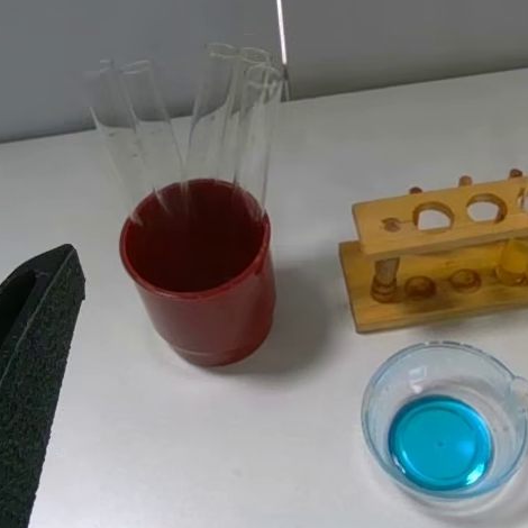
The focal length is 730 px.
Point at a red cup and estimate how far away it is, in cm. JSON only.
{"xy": [198, 252], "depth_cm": 44.3}
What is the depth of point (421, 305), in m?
0.46
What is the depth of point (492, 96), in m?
0.57
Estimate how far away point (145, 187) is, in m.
0.41
